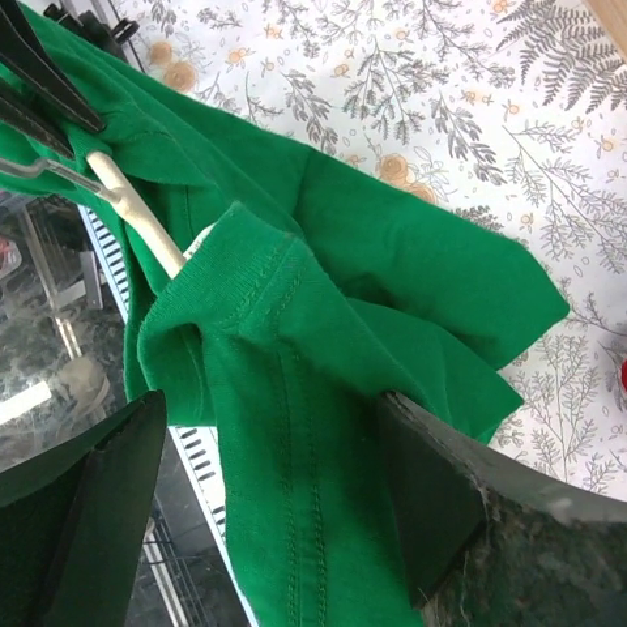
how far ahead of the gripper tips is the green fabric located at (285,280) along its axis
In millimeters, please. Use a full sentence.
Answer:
The green fabric located at (285,280) lies ahead of the gripper tips, along the gripper axis, by 15 mm.
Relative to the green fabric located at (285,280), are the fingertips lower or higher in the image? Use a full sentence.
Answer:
In the image, the fingertips appear lower than the green fabric located at (285,280).
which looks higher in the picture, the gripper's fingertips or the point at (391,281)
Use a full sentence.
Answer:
In the picture, the point at (391,281) appears higher than the gripper's fingertips.
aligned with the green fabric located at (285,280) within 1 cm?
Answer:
No.
